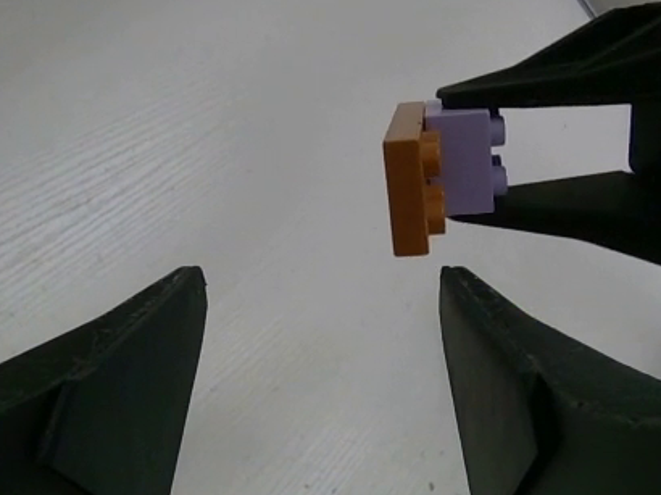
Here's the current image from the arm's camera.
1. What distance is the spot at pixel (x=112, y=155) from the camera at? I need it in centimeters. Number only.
38.7
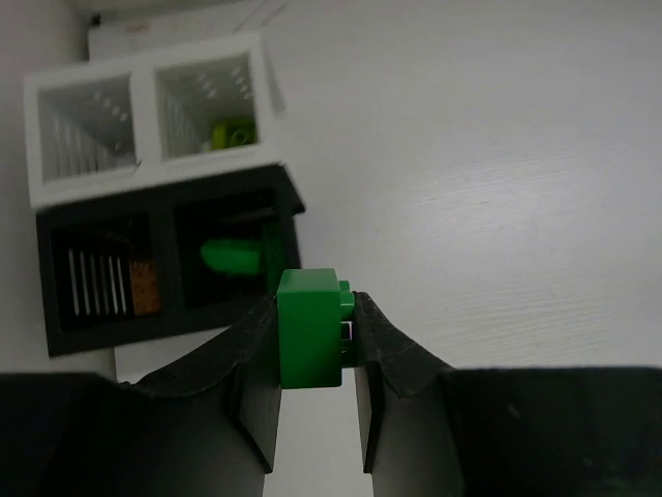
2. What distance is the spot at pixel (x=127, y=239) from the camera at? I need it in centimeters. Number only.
36.2
